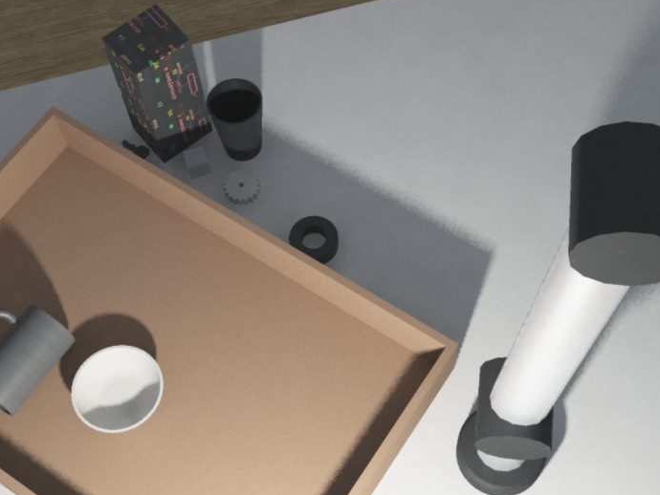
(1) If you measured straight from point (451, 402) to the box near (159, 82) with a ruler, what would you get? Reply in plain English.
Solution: approx 1.7 feet
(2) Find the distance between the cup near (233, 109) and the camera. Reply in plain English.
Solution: I'd estimate 4.6 feet.
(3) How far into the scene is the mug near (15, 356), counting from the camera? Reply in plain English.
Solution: The mug near (15, 356) sits about 4.0 feet away.
